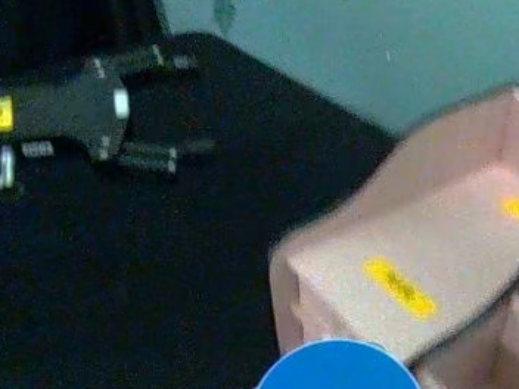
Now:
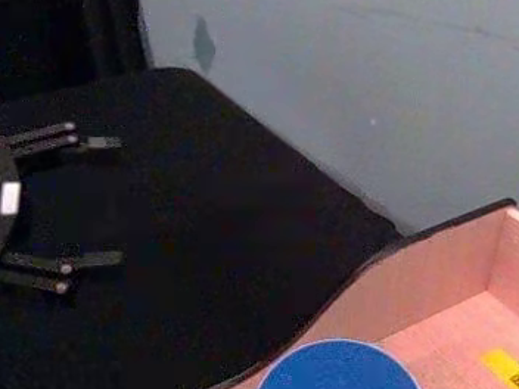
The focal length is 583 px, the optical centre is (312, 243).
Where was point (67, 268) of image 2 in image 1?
[175, 154]
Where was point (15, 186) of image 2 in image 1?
[124, 97]
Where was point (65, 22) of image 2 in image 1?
out of view
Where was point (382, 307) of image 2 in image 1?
[422, 168]
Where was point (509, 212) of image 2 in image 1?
[514, 94]
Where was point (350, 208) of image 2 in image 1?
[371, 135]
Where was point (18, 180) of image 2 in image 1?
[126, 92]
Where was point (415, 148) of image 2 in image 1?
[427, 74]
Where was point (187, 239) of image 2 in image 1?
[234, 164]
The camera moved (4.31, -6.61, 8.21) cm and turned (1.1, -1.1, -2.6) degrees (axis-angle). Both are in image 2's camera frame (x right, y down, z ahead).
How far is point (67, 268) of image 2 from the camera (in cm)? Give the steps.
In image 1: (175, 154)
Lens distortion: small
Corrected for the turn = (175, 154) rotated by (-1.1, 1.1, 2.6) degrees = (191, 160)
Shift in x = 191 − 67 = 124 px
Pixels from centre = 191 − 312 = -121 px
Depth = (focal length × move right − pixels from centre × move ahead) / shift = (583 × 4.31 − (-121) × 8.21) / 124 = (2512.73 − (-993.41)) / 124 = 3506.14 / 124 = 28.3 cm
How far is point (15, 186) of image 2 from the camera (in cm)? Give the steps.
In image 1: (124, 97)
Lens distortion: small
Corrected for the turn = (124, 97) rotated by (-1.1, 1.1, 2.6) degrees = (144, 102)
Shift in x = 144 − 15 = 129 px
Pixels from centre = 144 − 312 = -168 px
Depth = (focal length × move right − pixels from centre × move ahead) / shift = (583 × 4.31 − (-168) × 8.21) / 129 = (2512.73 − (-1379.28)) / 129 = 3892.01 / 129 = 30.2 cm
